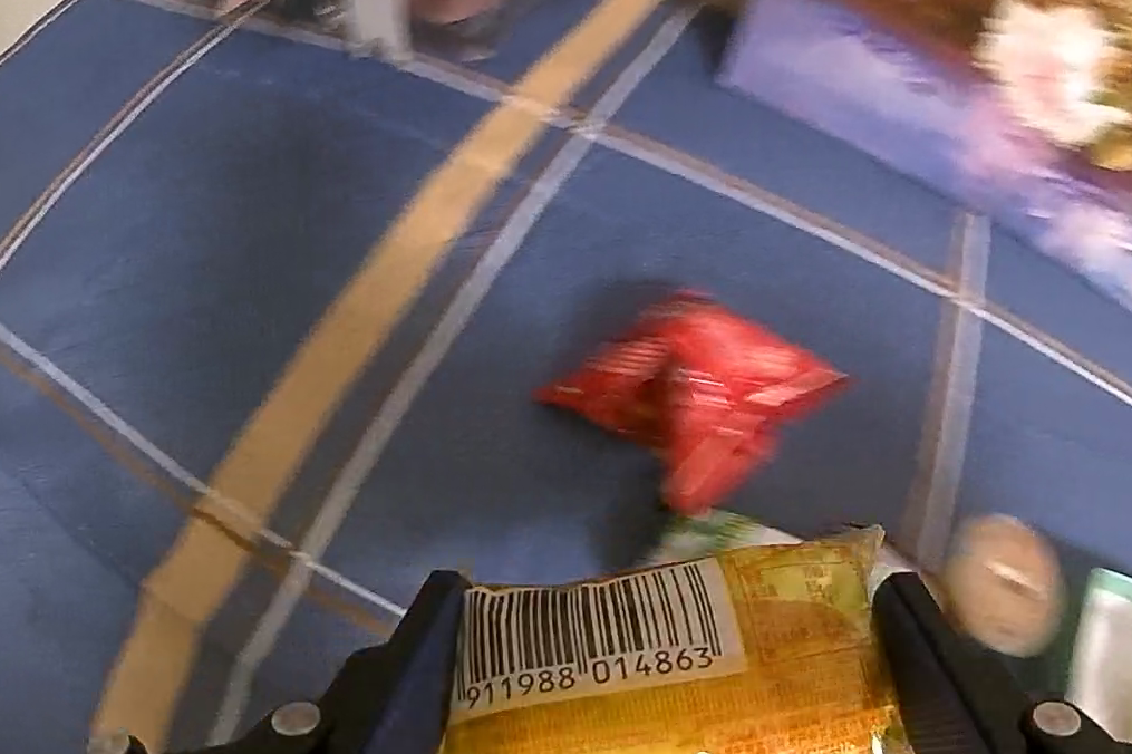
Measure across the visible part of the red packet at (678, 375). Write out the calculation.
Real span ≈ 6.0 cm
Edges: (632, 327), (762, 463)
Span in the image = √((762 - 632)² + (463 - 327)²) = 188 px
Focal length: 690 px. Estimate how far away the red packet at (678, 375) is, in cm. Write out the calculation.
Depth = focal length × real span / span in the image = 690 × 6.0 / 188 = 22.0 cm
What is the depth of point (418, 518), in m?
0.210
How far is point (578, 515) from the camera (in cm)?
22.3
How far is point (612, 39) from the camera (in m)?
0.340
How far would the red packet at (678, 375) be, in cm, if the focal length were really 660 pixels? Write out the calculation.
Depth = focal length × real span / span in the image = 660 × 6.0 / 188 = 21.1 cm
